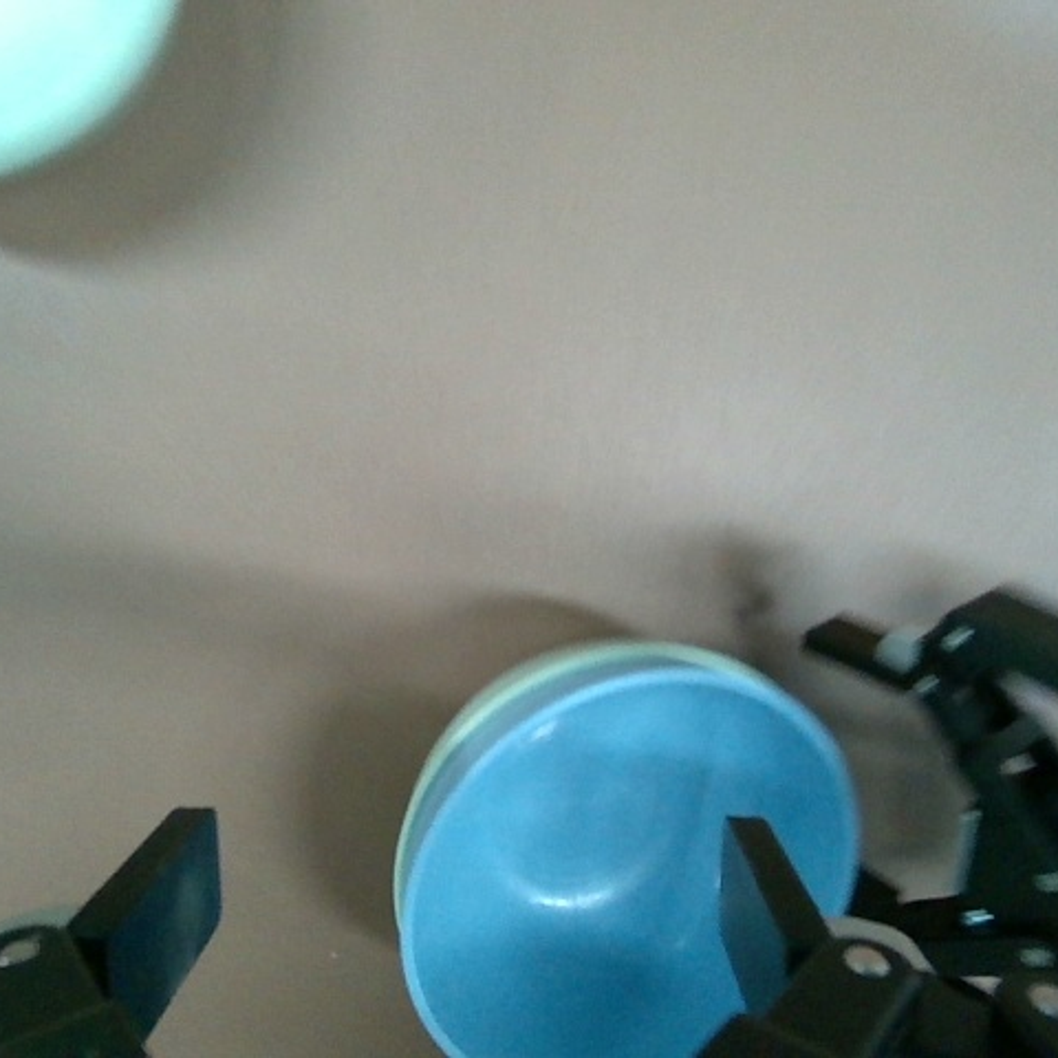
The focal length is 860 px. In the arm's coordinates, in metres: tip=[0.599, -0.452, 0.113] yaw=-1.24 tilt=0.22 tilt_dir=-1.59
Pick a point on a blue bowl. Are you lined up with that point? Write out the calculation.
Blue bowl: at (574, 799)
Where the gripper would land: (442, 757)
Gap right in the picture ~ 0.047 m
Gap up in the picture ~ -0.041 m
Picture right, in the arm's axes = (cos(yaw), sin(yaw)) = (cos(-1.24), sin(-1.24)) = (0.325, -0.946)
Picture up, in the arm's axes = (-sin(yaw), cos(yaw)) = (0.946, 0.325)
Move = gap right * picture right + gap up * picture up = 0.047 * (0.325, -0.946) + (-0.041) * (0.946, 0.325) = (-0.024, -0.058) m
New position = tip + move = (0.599, -0.452) + (-0.024, -0.058) = (0.575, -0.510) m
Distance to move = sqrt((-0.024)**2 + (-0.058)**2) = 0.063 m
Lined up (within 0.02 m)? 0.063 >= 0.02, so no
